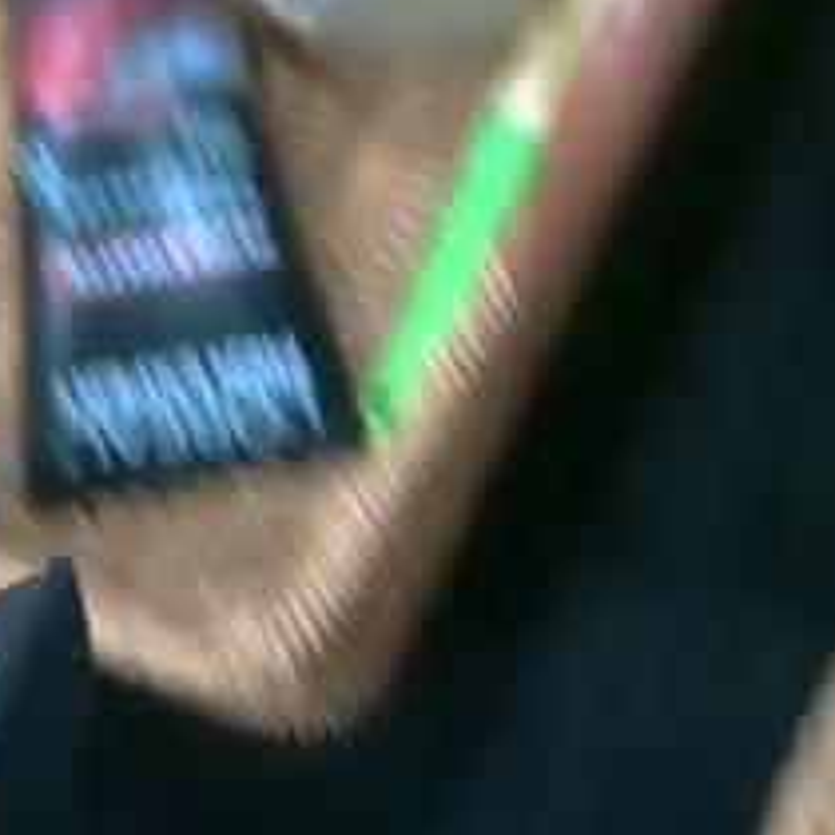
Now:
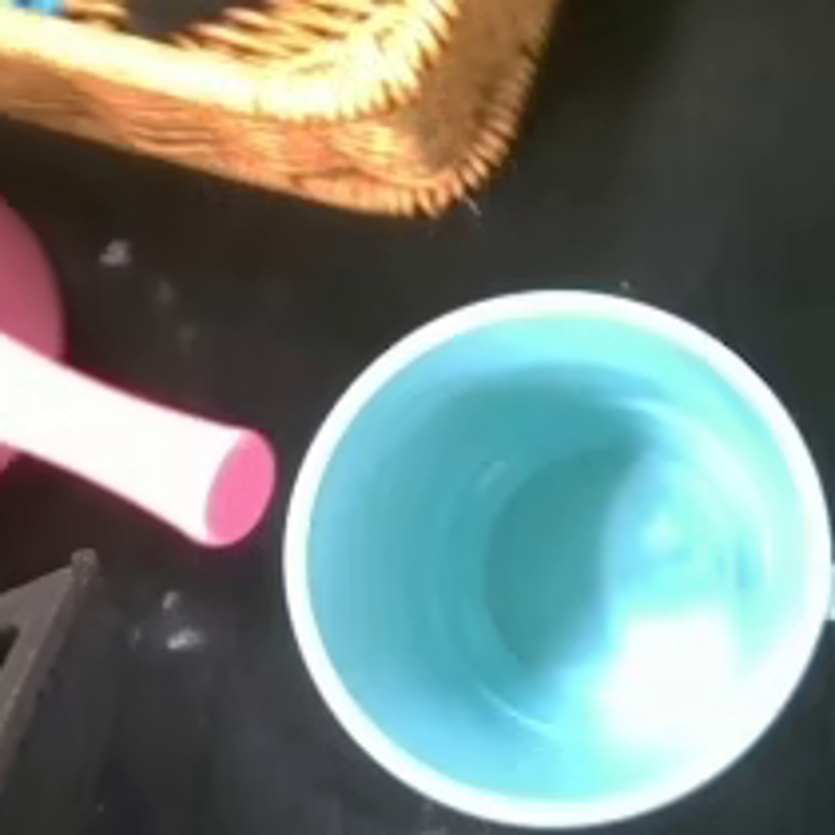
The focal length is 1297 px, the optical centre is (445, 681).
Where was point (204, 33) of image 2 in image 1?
[95, 546]
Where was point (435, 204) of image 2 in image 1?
[310, 736]
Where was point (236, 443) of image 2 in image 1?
out of view
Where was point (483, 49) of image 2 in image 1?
[374, 625]
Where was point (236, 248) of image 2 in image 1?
[98, 736]
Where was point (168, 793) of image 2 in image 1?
out of view
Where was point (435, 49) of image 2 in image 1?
[326, 654]
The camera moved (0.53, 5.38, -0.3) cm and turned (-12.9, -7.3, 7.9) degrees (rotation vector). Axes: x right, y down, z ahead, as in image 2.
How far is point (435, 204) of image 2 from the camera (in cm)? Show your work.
In image 1: (310, 736)
Lens distortion: small
Without the rotation = (310, 736) rotated by (12.9, 7.3, -7.9) degrees = (464, 449)
Disparity in y = 449 - 204 = 245 px
Pixels from centre = 449 - 681 = -232 px
Depth = (focal length * move down - pixels from centre * move ahead) / disparity = (1297 * 5.38 - (-232) * (-0.3)) / 245 = (6977.86 - 69.6) / 245 = 6908.26 / 245 = 28.2 cm
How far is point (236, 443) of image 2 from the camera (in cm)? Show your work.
In image 1: out of view, so can't triangulate
Depth by eye ≈ 23.1 cm
